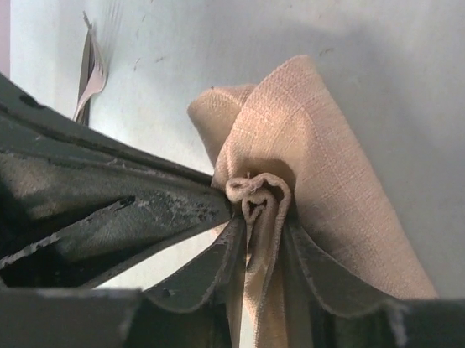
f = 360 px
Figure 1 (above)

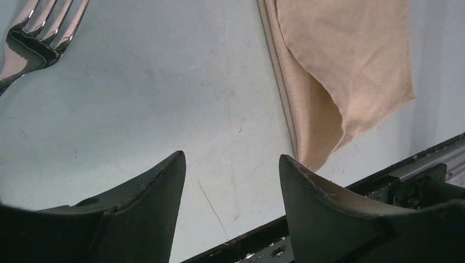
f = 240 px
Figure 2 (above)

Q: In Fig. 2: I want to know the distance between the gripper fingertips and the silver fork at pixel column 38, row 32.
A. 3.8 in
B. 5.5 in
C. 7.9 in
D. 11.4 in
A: B
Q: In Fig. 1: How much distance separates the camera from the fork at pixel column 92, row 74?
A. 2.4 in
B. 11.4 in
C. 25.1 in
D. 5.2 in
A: B
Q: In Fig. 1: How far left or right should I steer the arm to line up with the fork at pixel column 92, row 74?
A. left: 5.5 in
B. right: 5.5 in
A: A
